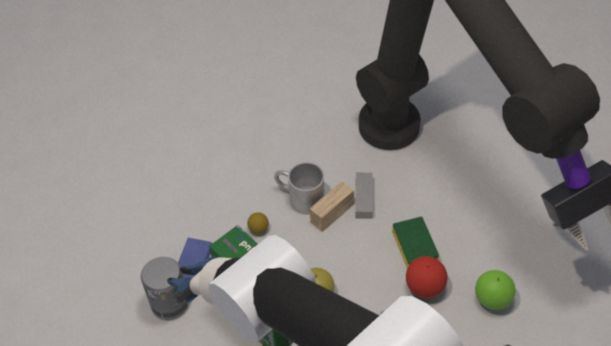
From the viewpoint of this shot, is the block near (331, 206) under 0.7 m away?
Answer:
No
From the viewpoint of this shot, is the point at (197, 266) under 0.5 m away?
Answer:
No
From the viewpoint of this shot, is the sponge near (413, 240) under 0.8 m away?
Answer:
No
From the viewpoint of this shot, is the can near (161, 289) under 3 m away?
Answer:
Yes
